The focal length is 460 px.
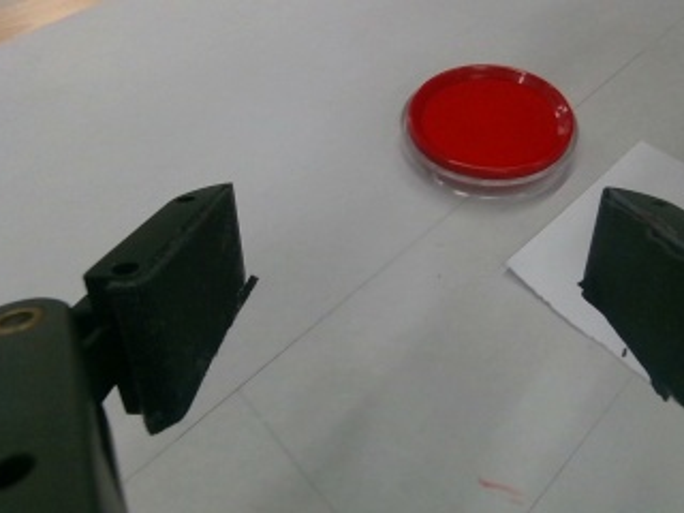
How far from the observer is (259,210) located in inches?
8.15

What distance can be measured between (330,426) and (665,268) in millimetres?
115

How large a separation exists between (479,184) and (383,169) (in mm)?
47

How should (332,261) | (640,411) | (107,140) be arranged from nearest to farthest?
(640,411), (332,261), (107,140)

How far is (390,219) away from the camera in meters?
0.197

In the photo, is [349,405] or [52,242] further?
[52,242]

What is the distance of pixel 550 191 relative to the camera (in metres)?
0.195

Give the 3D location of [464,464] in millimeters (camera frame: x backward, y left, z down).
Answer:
(-139, -38, 64)

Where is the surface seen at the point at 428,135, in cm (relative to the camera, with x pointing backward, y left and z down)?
(-20.3, -3.9, -5.4)

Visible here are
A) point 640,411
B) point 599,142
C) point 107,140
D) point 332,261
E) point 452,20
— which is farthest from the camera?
point 452,20

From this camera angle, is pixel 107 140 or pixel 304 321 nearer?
pixel 304 321

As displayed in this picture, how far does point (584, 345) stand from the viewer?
15.5 cm

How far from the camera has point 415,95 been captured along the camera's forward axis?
21.5 cm

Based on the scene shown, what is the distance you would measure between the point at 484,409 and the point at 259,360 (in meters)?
0.079

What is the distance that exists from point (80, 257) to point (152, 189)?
0.043 m

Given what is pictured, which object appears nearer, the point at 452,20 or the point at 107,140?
the point at 107,140

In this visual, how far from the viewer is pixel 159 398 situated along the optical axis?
76 millimetres

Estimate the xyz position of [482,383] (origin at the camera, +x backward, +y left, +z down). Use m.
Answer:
(-0.152, -0.047, 0.043)

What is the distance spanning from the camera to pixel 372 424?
14.9 cm

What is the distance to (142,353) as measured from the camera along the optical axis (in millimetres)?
74

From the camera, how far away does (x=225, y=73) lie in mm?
268

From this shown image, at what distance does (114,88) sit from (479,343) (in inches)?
9.54

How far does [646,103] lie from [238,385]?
0.761ft
